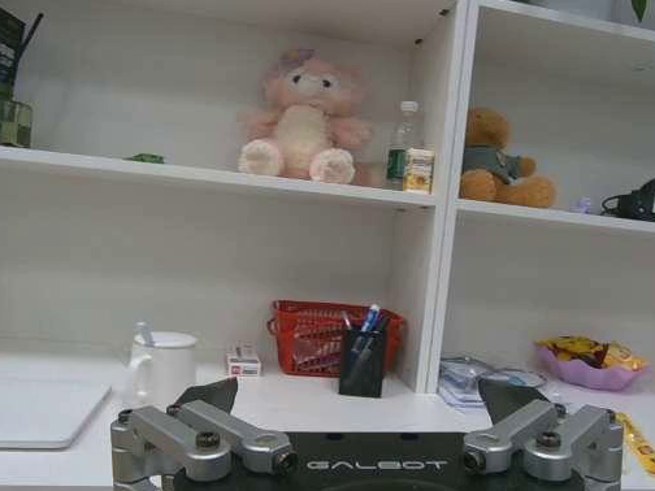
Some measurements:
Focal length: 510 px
closer one? the closed silver laptop at [3, 411] / the blue pen at [369, 318]
closed silver laptop

Find the distance between the black pen cup at [360, 363] and the camera. Report lengths in metres. Leave out the unit.
0.834

What's the range from the camera to pixel [520, 178]? Report lengths in metres. Leave out the unit.
1.074

Say the depth of pixel [423, 177]. Report lengths in metres. Leave out the unit.
0.904

Where along the depth axis is pixel [425, 344], counting from the camera? Report lengths in metres. Leave out the unit.
0.883

For this photo, is pixel [586, 292] or pixel [79, 69] closer to the camera?
pixel [79, 69]

